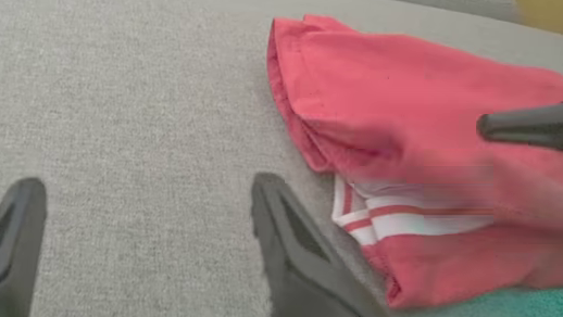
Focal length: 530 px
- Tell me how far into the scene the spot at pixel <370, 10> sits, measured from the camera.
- 0.475 metres.
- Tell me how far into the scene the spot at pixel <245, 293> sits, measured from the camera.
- 0.208 metres.
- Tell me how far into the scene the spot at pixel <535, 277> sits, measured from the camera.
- 0.259 metres.
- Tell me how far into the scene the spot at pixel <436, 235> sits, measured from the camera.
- 0.238 metres.
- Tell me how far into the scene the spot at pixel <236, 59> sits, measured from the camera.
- 0.327 metres.
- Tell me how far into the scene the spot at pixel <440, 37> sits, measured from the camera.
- 0.460 metres.
